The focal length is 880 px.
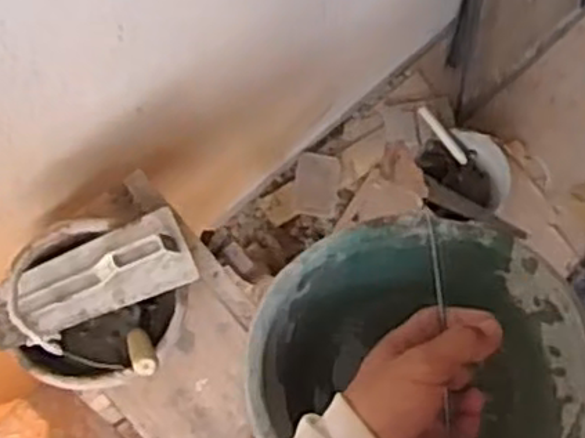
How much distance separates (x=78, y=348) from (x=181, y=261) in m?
0.195

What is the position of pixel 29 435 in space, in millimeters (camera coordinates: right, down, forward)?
(-672, 562, 2297)

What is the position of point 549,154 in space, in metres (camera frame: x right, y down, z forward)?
(0.750, -0.188, 2.542)

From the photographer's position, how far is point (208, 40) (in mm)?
1469

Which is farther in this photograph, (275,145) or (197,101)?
(275,145)

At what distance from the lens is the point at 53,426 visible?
2301 mm

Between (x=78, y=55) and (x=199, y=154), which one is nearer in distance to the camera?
(x=78, y=55)

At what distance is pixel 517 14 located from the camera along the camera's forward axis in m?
2.274

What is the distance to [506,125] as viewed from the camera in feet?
8.453

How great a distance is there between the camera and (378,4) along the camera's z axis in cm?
193.6

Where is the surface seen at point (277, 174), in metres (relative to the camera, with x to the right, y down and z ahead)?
(-0.037, -0.117, 2.466)

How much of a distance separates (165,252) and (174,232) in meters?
0.041

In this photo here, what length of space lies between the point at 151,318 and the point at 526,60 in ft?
5.257

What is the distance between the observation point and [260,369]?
688mm

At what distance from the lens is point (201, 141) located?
1848mm

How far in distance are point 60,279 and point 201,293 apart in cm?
23.1

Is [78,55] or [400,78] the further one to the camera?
[400,78]

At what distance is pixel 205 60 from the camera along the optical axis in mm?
1528

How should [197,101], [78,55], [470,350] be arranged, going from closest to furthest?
1. [470,350]
2. [78,55]
3. [197,101]

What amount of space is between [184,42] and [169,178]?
50.4cm

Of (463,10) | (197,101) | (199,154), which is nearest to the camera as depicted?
(197,101)

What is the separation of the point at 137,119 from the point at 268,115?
557 millimetres

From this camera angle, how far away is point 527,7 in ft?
7.542
